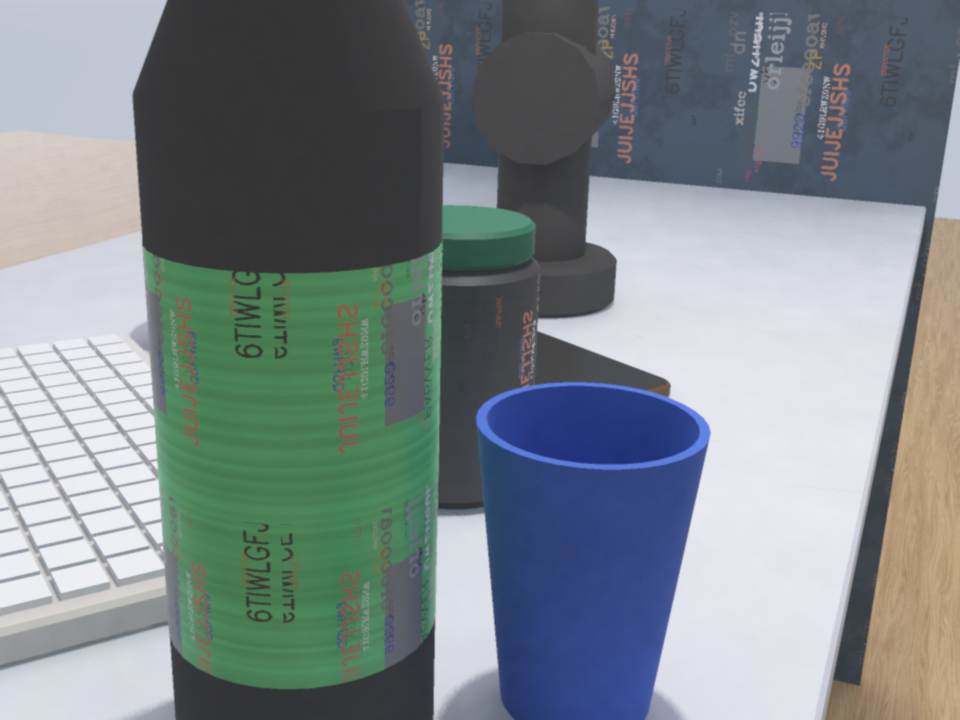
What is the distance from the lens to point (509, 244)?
0.445 m

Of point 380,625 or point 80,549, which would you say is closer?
point 380,625

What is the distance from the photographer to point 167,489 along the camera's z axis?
28.6 cm

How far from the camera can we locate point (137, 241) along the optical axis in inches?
37.33

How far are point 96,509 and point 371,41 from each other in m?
0.255

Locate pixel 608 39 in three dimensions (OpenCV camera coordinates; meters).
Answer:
(0.150, -0.374, 1.299)

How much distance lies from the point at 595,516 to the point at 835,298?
0.590 meters

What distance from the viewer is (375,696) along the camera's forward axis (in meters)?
0.297

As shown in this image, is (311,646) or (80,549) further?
(80,549)

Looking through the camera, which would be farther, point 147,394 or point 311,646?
point 147,394

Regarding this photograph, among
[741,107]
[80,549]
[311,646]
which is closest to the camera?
[311,646]

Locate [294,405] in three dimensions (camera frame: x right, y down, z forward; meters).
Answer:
(-0.044, 0.011, 0.262)

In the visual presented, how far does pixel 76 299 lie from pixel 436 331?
1.822 ft

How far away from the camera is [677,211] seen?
1.149 metres

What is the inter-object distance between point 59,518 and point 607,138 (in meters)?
1.015

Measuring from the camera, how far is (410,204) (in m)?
0.263

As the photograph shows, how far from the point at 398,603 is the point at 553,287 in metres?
0.475

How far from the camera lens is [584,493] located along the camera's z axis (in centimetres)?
29.6

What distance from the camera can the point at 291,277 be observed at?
252mm

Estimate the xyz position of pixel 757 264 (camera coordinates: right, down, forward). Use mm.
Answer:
(232, -80, 932)

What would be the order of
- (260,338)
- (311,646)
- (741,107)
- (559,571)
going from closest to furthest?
(260,338) < (311,646) < (559,571) < (741,107)

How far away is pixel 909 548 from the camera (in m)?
1.764

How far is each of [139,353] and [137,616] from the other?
0.269 meters
